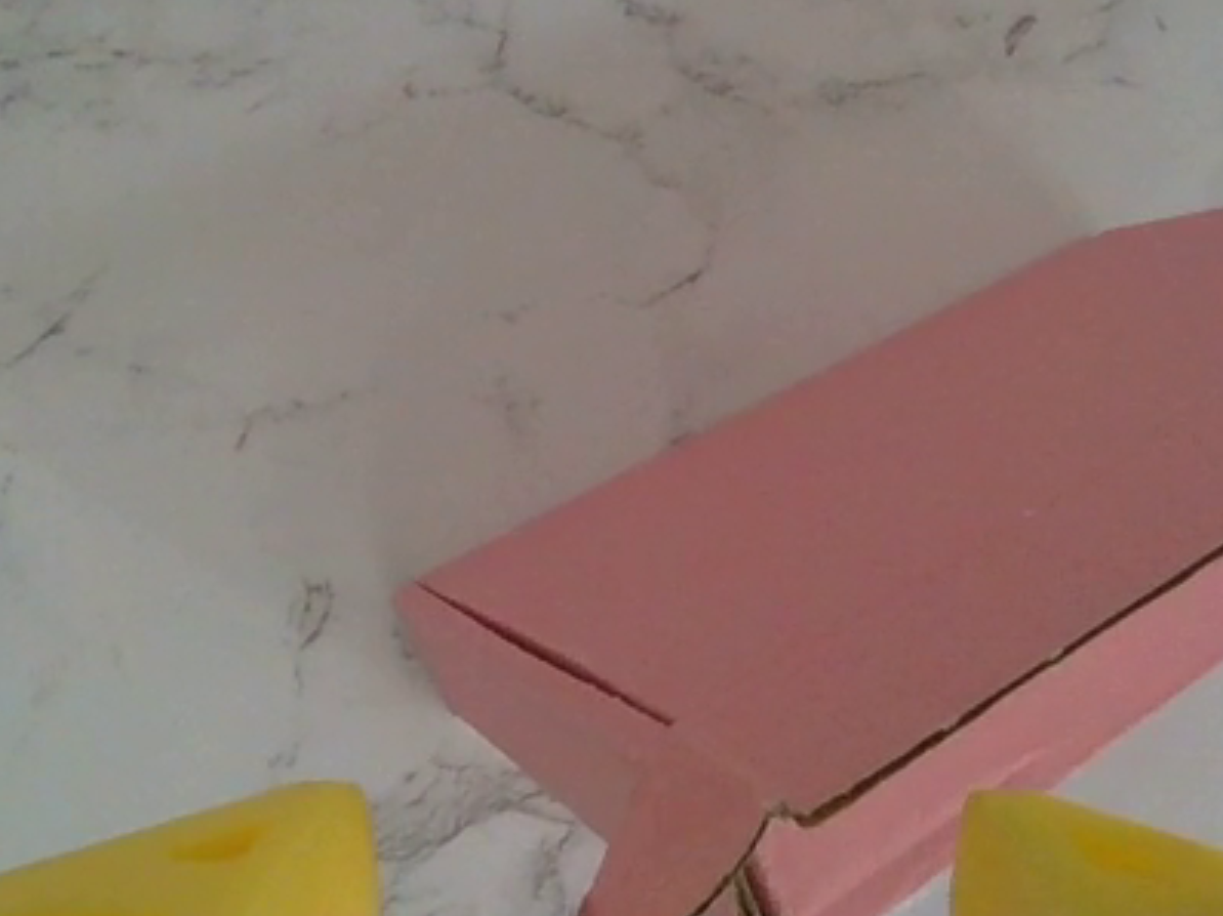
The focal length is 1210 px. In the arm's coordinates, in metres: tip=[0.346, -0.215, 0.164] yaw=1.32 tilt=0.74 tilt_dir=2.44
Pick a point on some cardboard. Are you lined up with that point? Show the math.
Cardboard: pixel (923, 576)
Going straight down, the gripper lands at: (390, 726)
Error right in the image ≈ 0.048 m
Error up in the image ≈ 0.025 m
Image right, in the arm's axes = (cos(yaw), sin(yaw)) = (cos(1.32), sin(1.32)) = (0.248, 0.969)
Image up, in the arm's axes = (-sin(yaw), cos(yaw)) = (-0.969, 0.248)
Move = error right · image right + error up · image up = 0.048 · (0.248, 0.969) + 0.025 · (-0.969, 0.248) = (-0.012, 0.053) m
New position = tip + move = (0.346, -0.215) + (-0.012, 0.053) = (0.334, -0.162) m
Length of the move = √((-0.012)² + 0.053²) = 0.054 m
Lined up (within 0.02 m)? 0.054 ≥ 0.02, so no
